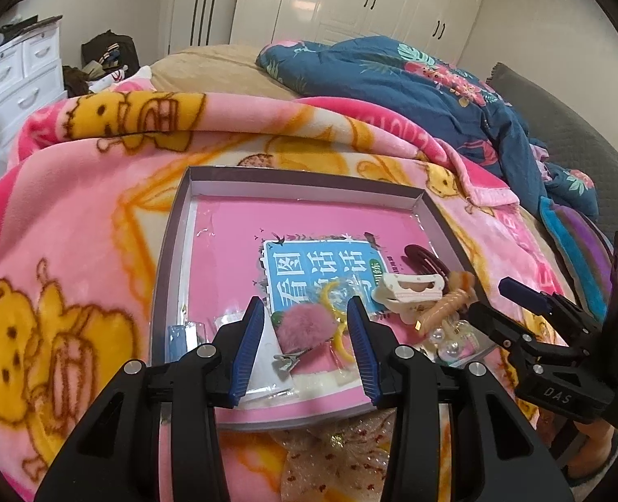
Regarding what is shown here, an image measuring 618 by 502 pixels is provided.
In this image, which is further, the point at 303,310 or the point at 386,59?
the point at 386,59

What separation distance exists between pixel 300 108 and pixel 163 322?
1.065ft

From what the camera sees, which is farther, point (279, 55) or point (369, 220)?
point (279, 55)

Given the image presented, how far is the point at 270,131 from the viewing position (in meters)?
0.331

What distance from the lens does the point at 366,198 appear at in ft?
1.012

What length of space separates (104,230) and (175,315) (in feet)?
0.406

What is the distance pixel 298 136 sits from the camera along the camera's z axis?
1.153 feet

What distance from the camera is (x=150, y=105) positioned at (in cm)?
23.4

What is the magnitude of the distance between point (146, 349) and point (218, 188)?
174 millimetres

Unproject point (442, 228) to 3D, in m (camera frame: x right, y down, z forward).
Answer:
(0.172, -0.028, 0.291)

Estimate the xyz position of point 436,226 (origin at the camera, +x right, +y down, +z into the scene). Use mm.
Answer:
(168, -31, 301)

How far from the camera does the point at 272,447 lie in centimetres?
13.3

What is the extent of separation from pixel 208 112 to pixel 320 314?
280mm

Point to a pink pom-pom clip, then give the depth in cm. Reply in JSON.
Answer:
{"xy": [303, 325], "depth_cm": 16.4}

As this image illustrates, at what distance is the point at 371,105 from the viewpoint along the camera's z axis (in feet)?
1.346

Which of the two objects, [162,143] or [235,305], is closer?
[235,305]

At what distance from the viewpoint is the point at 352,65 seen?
0.464 m

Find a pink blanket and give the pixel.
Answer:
(80, 228)

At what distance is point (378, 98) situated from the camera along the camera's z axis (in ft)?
1.438

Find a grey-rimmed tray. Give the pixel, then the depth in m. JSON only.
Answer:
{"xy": [305, 175], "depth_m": 0.268}
